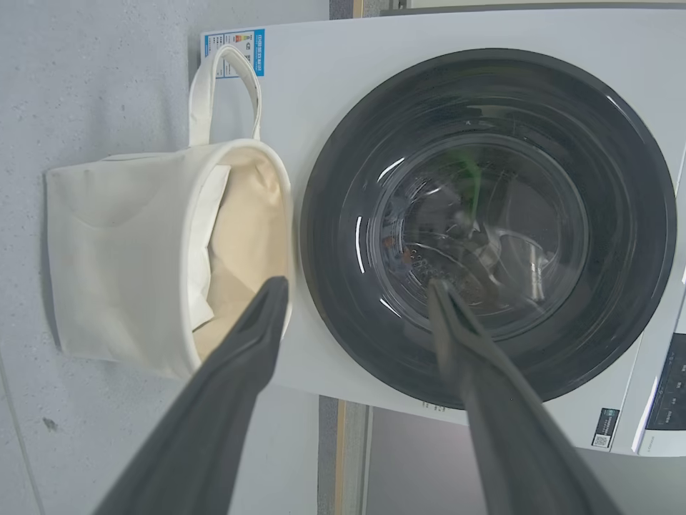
**What distance is the spot at (141,170) from the camera at? No need to be exact.**
0.33 metres

**How much distance separates the camera from the spot at (574,52)? No need to be exact.**
0.38 metres

**delta depth the spot at (423,380) vs the spot at (627,316)? No need to be exact.**
0.11 metres

**Is the spot at (301,415) nearer than 0.83 metres to the camera or not?**
Nope

**Is the distance from the camera to the spot at (679,277) greater than the distance to the spot at (96,487)?**
Nope

